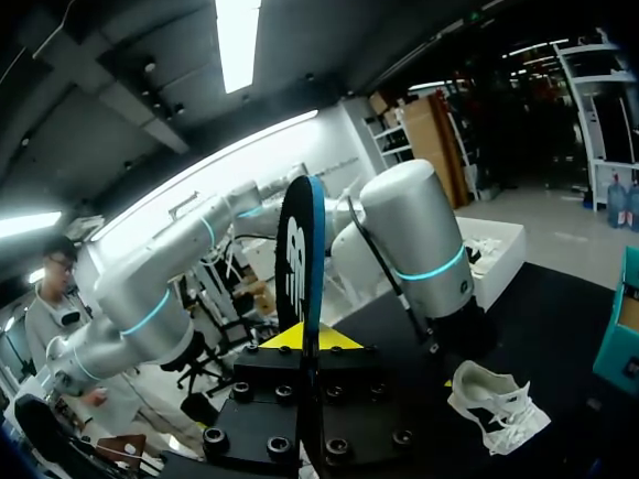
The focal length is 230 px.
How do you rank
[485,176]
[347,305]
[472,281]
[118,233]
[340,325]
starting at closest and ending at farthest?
[472,281]
[340,325]
[347,305]
[485,176]
[118,233]

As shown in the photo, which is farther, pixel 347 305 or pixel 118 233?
pixel 118 233

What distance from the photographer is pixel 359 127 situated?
4821 millimetres

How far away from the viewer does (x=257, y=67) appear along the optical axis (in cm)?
299.1

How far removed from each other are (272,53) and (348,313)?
3.802 metres

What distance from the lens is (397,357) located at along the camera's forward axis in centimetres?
57.1

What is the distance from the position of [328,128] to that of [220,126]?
2330 millimetres

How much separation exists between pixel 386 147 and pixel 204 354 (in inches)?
205.44

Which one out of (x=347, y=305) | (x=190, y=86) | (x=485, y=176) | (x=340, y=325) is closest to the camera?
(x=340, y=325)

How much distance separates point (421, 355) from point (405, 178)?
52.6 centimetres

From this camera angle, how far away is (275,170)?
455.4cm

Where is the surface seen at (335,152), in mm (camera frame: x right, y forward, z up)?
(355, 4843, 1898)

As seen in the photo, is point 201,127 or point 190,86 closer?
point 190,86

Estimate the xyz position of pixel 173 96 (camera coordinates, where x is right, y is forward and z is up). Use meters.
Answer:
(-2.139, 2.468, 2.134)

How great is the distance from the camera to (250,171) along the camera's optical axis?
442.6 cm

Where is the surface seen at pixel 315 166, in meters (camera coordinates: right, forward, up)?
(-0.077, 4.772, 1.537)

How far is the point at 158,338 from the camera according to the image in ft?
0.908

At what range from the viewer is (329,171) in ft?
15.596

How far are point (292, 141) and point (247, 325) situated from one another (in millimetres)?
3922

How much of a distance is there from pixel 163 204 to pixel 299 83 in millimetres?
3916

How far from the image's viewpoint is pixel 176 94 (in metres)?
2.473

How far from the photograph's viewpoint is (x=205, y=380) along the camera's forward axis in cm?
186.6
